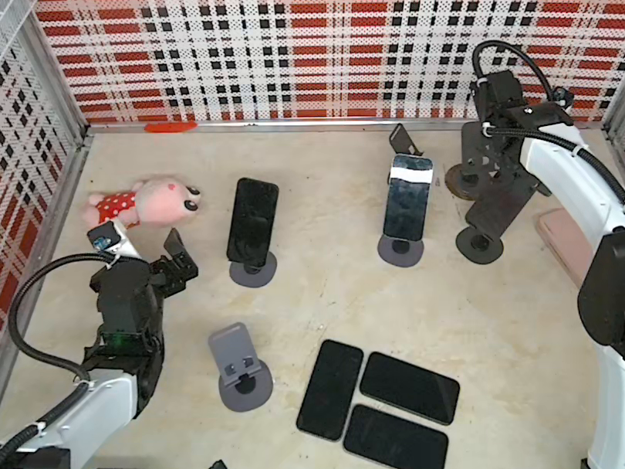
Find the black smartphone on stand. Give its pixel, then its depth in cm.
(416, 448), 81.9 cm
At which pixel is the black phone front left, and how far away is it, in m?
(334, 372), 0.883 m
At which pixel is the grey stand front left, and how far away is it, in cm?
(245, 385), 87.4 cm
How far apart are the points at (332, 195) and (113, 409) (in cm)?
61.7
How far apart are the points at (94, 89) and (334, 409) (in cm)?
81.7
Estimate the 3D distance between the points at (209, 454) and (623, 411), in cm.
55.5
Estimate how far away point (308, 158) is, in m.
1.195
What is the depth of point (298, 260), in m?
1.026
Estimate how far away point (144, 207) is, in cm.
101.2
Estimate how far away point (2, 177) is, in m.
1.004
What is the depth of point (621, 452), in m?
0.622
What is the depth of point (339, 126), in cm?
129.9
